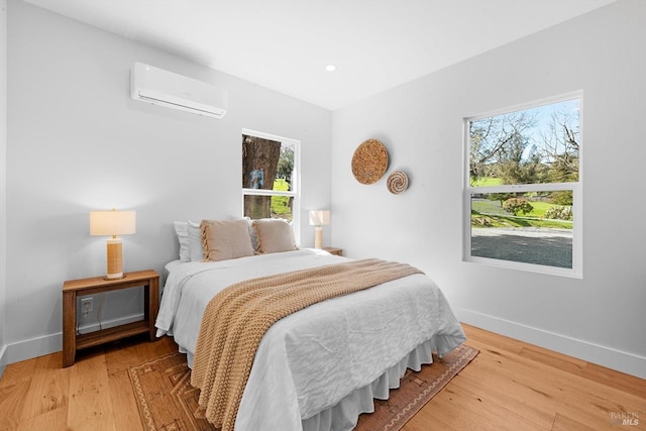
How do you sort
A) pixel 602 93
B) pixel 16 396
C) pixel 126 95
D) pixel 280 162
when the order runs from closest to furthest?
pixel 16 396, pixel 602 93, pixel 126 95, pixel 280 162

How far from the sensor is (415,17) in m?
2.31

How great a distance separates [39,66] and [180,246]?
178 centimetres

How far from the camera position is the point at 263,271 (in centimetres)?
221

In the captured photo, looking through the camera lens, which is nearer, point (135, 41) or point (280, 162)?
point (135, 41)

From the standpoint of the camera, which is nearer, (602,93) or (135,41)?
(602,93)

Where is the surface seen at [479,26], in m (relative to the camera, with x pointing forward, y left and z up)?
(2.42, -1.33, 1.60)

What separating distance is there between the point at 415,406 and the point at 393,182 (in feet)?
7.97

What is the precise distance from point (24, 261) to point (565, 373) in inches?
161

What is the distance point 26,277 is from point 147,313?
35.0 inches

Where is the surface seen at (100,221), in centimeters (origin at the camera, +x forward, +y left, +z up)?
(221, 172, -5)

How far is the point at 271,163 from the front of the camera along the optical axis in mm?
3752

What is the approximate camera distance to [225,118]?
325 centimetres

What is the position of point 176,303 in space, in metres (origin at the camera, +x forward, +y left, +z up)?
(2.17, 1.11, -0.67)

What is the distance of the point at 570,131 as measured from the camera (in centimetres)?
245

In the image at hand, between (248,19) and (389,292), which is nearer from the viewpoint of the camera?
(389,292)

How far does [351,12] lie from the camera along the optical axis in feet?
7.39

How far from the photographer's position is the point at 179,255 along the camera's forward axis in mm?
2898

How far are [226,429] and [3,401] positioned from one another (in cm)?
154

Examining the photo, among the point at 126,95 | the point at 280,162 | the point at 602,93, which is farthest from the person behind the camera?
the point at 280,162

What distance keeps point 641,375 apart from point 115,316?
4.14 meters

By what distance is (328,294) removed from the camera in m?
1.63

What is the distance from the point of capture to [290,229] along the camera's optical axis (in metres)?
3.27
